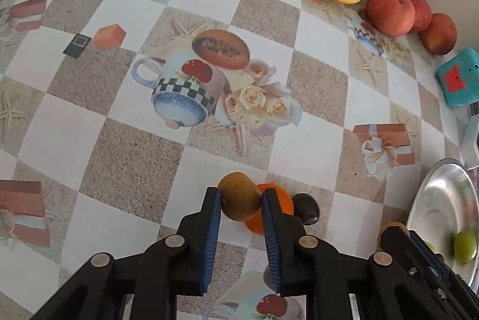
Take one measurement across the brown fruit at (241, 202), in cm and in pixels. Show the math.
True size ≈ 2.5 cm
Edge pixels: (236, 172), (244, 220)
Apparent size = √((244 - 236)² + (220 - 172)²) = 49 px
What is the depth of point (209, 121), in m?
0.189
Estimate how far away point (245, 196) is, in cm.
11.6
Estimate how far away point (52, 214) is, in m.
0.136
